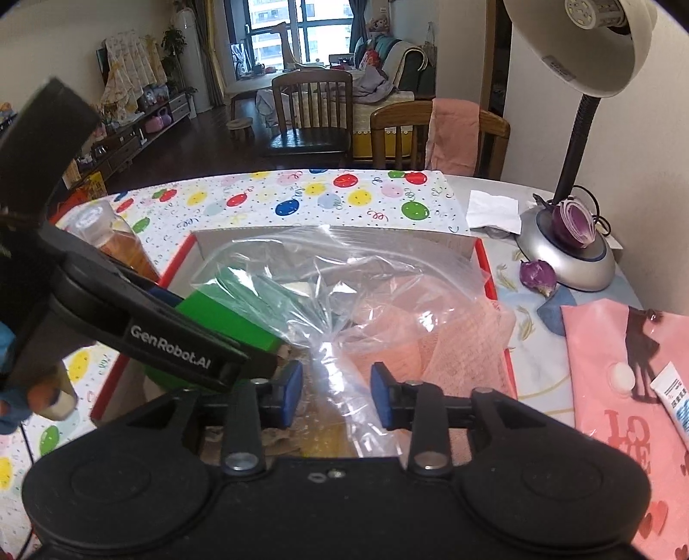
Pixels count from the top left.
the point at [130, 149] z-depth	2.620 metres
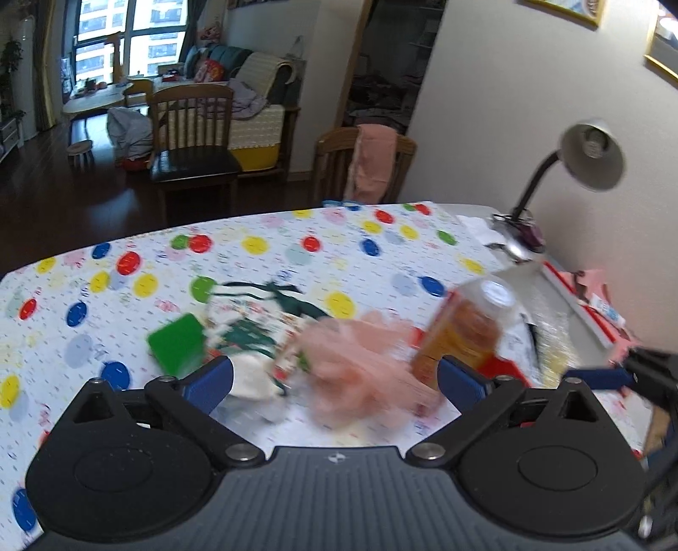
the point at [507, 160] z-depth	0.846 metres
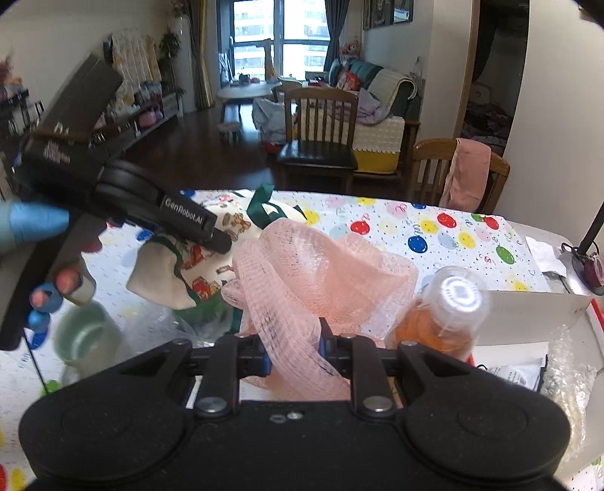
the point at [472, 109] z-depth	2.576 metres
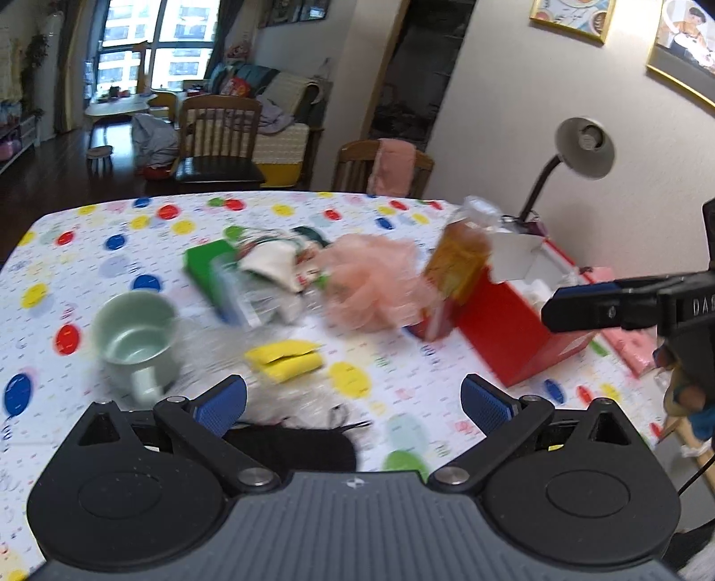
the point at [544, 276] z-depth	0.601 metres
